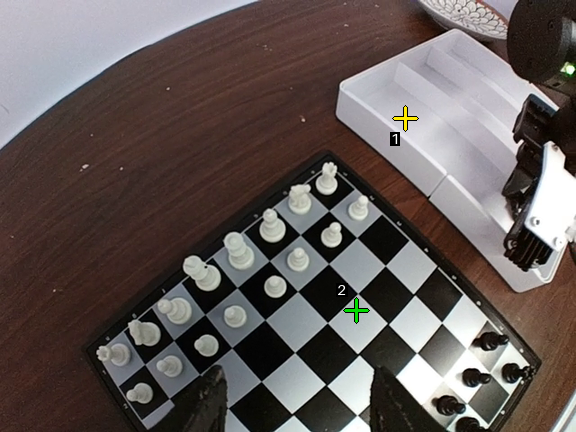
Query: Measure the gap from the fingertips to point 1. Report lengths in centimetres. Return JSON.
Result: {"answer_cm": 29.9}
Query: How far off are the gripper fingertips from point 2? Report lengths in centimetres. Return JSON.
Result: {"answer_cm": 12.7}
